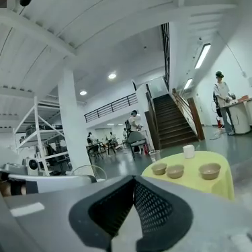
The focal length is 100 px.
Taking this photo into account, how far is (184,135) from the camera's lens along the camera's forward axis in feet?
9.47

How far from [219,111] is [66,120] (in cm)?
356.5

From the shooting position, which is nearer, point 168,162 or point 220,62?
point 168,162

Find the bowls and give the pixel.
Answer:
(175, 172)

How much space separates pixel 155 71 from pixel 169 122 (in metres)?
5.20

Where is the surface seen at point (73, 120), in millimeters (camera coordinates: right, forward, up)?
(-948, 1721, 107)

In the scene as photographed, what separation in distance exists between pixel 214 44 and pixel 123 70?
5.68 metres

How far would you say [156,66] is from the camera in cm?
626.3

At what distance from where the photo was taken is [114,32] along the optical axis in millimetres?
1333

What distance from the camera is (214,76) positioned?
2421 mm

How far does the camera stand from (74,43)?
4.748 feet

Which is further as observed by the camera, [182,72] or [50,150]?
[50,150]

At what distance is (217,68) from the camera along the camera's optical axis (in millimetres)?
2086

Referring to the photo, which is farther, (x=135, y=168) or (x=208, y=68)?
(x=208, y=68)

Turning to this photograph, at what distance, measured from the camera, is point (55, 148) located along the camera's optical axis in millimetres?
5927

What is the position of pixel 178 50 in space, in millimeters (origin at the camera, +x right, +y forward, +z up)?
(1238, 1937, 1842)

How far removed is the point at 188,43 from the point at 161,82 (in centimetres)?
558.6

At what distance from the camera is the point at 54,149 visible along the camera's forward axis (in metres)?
5.56
